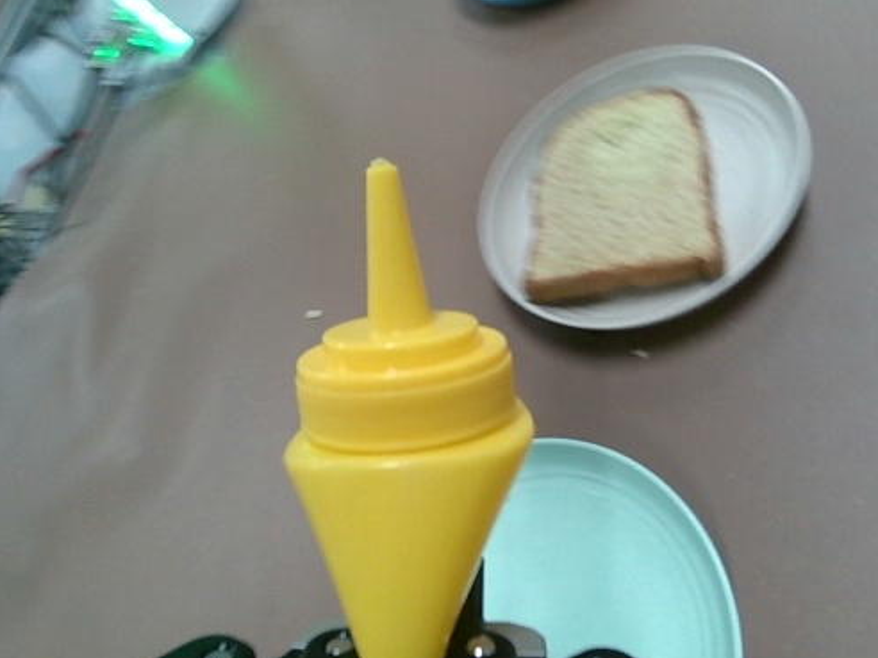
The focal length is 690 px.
Work out how far the yellow squeeze bottle is from the camera's viewpoint. Report lengths in centimeters.
About 10.0 cm from the camera.
What's the z-distance of the bread slice from the camera? Report lengths in centimeters.
41.6 cm, roughly.
Is the width of the bread slice above 20 cm? Answer yes or no.
no
Please compute the straight-line distance between the bread slice @ (621, 189) and the mint-green plate @ (598, 557). Report lengths in centimeters.
Roughly 21.4 cm.
